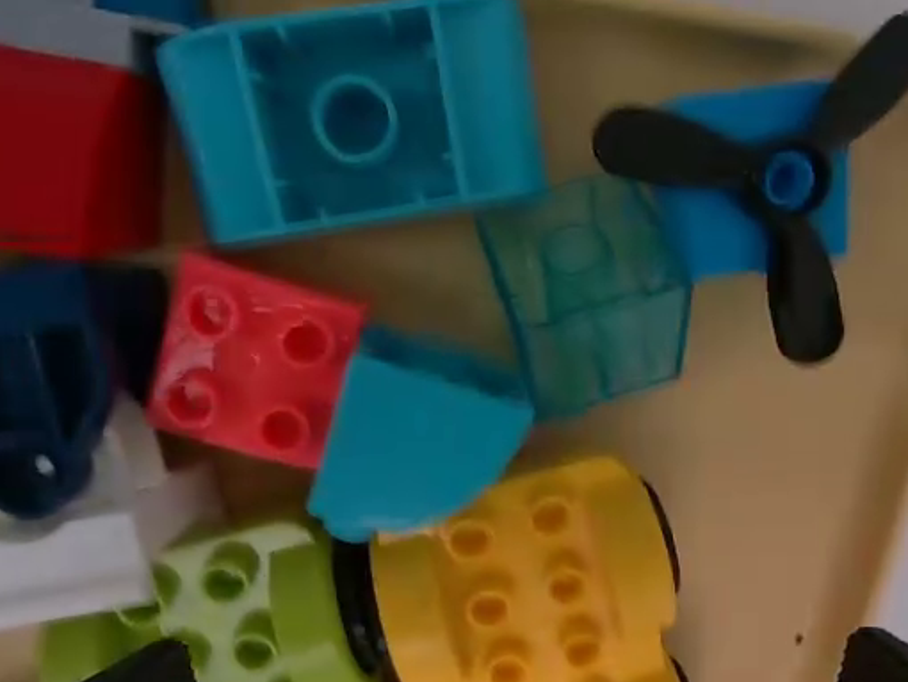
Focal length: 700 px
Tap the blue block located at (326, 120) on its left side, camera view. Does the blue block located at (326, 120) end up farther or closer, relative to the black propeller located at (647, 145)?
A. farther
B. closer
B. closer
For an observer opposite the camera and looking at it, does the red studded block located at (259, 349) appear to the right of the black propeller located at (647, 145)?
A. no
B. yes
B. yes
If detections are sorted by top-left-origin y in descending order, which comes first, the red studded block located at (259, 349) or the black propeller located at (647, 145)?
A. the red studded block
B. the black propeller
A. the red studded block
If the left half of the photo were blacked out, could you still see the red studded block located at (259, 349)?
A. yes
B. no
B. no
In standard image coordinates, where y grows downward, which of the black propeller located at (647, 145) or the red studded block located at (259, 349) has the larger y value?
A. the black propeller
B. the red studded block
B. the red studded block
